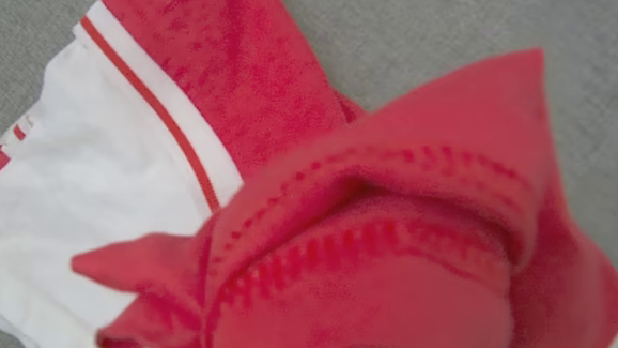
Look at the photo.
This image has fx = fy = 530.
Range to the surface at (120, 12)? Roughly is fine.
=> 0.19 m.
Is the camera more than 0.096 m away from the surface at (4, 69)?
=> Yes.
What's the depth of the surface at (385, 46) in this frame? Roughly is fine.
=> 0.20 m.
From the camera, how far is the surface at (43, 199)? Roughly is fine.
=> 0.19 m.
